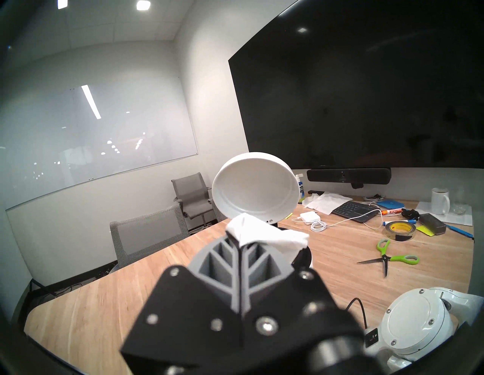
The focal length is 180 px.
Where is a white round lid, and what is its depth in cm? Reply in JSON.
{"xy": [256, 184], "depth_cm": 38.5}
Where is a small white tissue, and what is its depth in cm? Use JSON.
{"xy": [326, 202], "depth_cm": 102.0}
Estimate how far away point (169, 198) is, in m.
2.624
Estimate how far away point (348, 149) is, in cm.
88.2
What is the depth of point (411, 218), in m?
0.630
